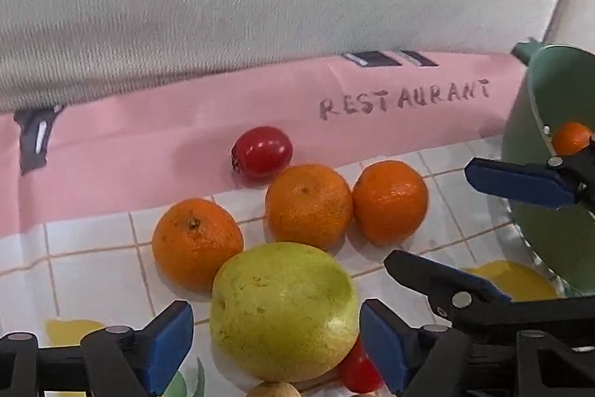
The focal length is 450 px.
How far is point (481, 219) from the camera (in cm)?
28.1
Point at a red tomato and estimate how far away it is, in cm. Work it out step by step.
Location: (261, 152)
Edge pixels: (231, 152), (292, 152)
Span in pixels = 292 - 231 = 61 px
Actual span ≈ 3.6 cm
Depth = focal length × actual span / span in pixels = 450 × 3.6 / 61 = 26.6 cm
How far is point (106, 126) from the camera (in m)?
0.272
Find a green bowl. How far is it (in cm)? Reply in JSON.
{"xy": [568, 84], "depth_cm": 30.2}
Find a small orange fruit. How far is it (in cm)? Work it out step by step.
Location: (195, 236)
Edge pixels: (166, 276), (222, 208)
Span in pixels = √((222 - 166)² + (276 - 208)²) = 88 px
Actual span ≈ 4.3 cm
Depth = focal length × actual span / span in pixels = 450 × 4.3 / 88 = 22.0 cm
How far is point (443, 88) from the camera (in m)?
0.340
